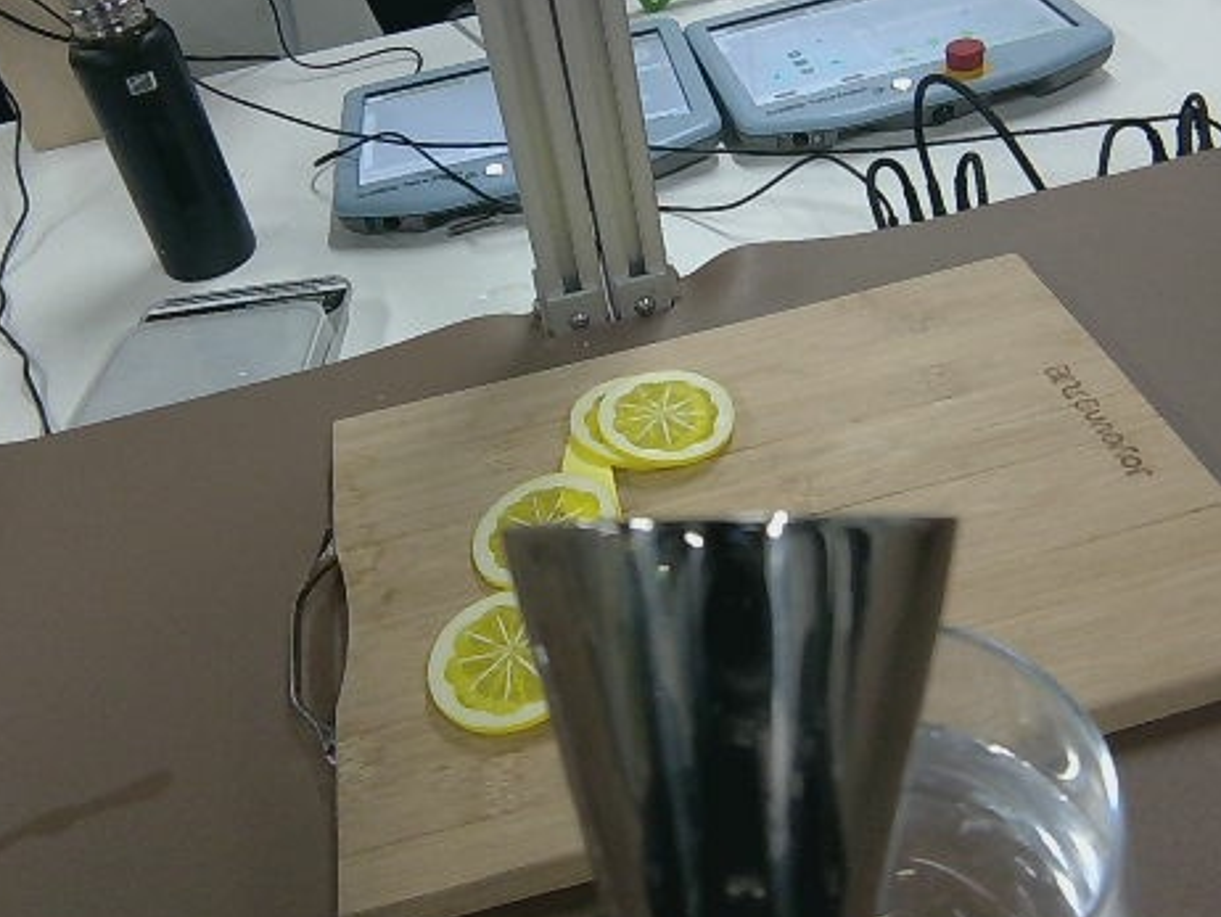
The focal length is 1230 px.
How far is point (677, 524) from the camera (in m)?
0.106
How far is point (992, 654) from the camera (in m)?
0.195
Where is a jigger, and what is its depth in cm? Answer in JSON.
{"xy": [730, 661], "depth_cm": 10.6}
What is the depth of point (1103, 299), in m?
0.571
